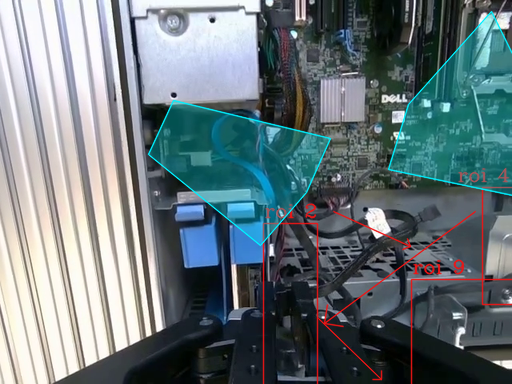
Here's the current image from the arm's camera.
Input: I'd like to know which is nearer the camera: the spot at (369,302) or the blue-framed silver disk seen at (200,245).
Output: blue-framed silver disk seen at (200,245)
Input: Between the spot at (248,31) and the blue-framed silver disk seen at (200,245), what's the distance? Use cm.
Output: 12.4
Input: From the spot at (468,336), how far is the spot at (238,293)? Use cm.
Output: 22.1
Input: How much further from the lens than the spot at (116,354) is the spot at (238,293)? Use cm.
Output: 12.0
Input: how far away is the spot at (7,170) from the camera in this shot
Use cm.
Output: 33.6
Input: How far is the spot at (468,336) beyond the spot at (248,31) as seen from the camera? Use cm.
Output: 11.5
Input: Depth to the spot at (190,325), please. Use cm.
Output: 10.5
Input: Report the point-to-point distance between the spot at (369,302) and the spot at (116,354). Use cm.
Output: 23.1
